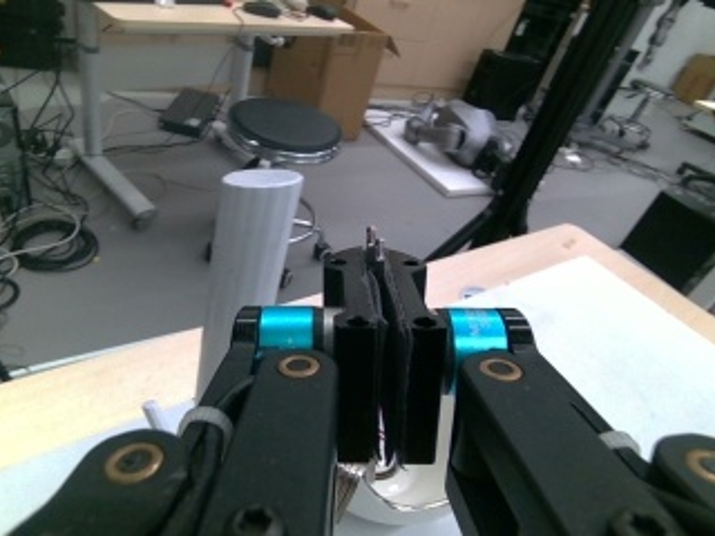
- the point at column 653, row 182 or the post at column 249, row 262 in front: post at column 249, row 262
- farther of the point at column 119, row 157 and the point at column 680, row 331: point at column 119, row 157
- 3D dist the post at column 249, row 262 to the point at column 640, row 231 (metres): 2.3
